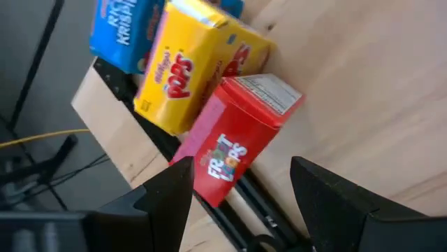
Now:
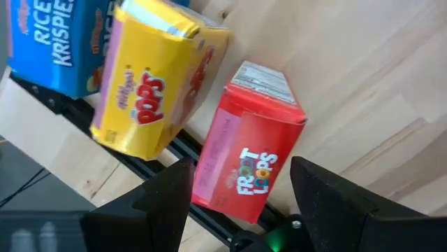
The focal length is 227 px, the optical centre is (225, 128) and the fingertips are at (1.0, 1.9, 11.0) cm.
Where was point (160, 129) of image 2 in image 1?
[185, 107]
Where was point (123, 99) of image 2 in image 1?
[160, 75]
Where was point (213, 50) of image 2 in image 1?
[247, 51]
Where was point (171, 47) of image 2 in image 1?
[201, 33]
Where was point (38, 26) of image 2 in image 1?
[112, 13]
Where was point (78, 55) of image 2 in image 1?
[135, 37]
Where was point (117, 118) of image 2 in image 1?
[153, 91]
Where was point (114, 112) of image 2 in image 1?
[151, 85]
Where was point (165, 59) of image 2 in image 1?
[195, 43]
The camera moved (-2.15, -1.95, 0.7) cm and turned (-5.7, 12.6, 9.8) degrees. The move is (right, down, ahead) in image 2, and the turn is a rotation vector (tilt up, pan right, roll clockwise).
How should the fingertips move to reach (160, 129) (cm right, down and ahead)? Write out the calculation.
Match in image 1: (185, 107)
Lens distortion: small
Without the rotation = (185, 107) rotated by (5.7, -12.6, -9.8) degrees = (124, 94)
Parallax in x = 124 - 160 = -36 px
Pixels from centre = 124 - 225 = -101 px
Depth = (focal length * move right - pixels from centre * move ahead) / parallax = (227 * (-2.15) - (-101) * 0.7) / (-36) = (-488.05 - (-70.7)) / (-36) = -417.35 / (-36) = 11.6 cm
Right of the camera = (x - centre x) * depth / focal length = (160 - 225) * 11.6 / 227 = -3.3 cm
Down from the camera = (y - centre y) * depth / focal length = (129 - 128) * 11.6 / 227 = 0.1 cm
From the fingertips = (right, down, depth) - fingertips = (-3.3, 0.1, 11.6) - (1.0, 1.9, 11.0) = (-4.3, -1.8, 0.6) cm
Would the fingertips close on that exact spot? maybe
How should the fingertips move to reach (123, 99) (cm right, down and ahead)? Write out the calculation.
Match in image 1: (160, 75)
Lens distortion: small
Without the rotation = (160, 75) rotated by (5.7, -12.6, -9.8) degrees = (87, 62)
Parallax in y = 62 - 99 = -37 px
Pixels from centre = 62 - 128 = -66 px
Depth = (focal length * move down - pixels from centre * move ahead) / parallax = (227 * (-1.95) - (-66) * 0.7) / (-37) = (-442.65 - (-46.2)) / (-37) = -396.45 / (-37) = 10.7 cm
Right of the camera = (x - centre x) * depth / focal length = (123 - 225) * 10.7 / 227 = -4.8 cm
Down from the camera = (y - centre y) * depth / focal length = (99 - 128) * 10.7 / 227 = -1.4 cm
From the fingertips = (right, down, depth) - fingertips = (-4.8, -1.4, 10.7) - (1.0, 1.9, 11.0) = (-5.8, -3.3, -0.3) cm
Would the fingertips close on that exact spot? no
